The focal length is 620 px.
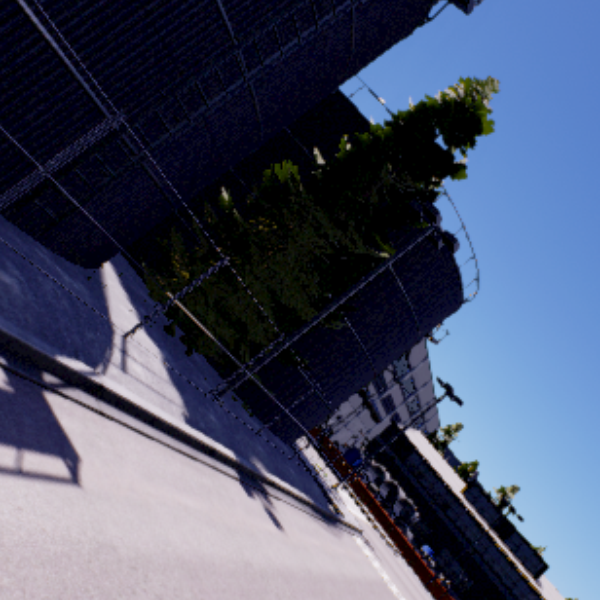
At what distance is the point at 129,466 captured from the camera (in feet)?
31.1

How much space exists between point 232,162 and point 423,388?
202 ft

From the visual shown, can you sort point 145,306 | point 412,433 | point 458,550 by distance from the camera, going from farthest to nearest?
point 412,433, point 458,550, point 145,306

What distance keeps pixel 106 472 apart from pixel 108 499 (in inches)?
25.2

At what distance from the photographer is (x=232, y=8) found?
1281 cm

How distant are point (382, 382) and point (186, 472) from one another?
54.5 m

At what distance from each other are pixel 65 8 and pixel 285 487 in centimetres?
1479

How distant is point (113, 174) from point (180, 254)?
427 inches

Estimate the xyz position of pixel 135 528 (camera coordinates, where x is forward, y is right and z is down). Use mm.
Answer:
(8015, -2086, 2933)

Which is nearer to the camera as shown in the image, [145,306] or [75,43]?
[75,43]

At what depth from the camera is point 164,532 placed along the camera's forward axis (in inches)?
347

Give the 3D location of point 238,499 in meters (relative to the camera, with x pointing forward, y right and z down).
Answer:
(14.36, -1.39, 4.61)

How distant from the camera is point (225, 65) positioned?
1368 cm

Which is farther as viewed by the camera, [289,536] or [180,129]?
[289,536]

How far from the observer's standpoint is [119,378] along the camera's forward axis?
43.0 feet

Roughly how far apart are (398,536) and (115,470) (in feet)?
165

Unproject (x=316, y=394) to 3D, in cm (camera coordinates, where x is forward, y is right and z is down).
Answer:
(3075, 87, 471)

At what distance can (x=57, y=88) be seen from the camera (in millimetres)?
11857

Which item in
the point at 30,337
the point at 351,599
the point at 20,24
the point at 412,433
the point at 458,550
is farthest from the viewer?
the point at 412,433

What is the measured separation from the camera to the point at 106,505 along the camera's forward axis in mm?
7739

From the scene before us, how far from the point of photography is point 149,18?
39.3 feet

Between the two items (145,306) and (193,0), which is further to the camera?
(145,306)

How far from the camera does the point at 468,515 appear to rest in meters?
61.8
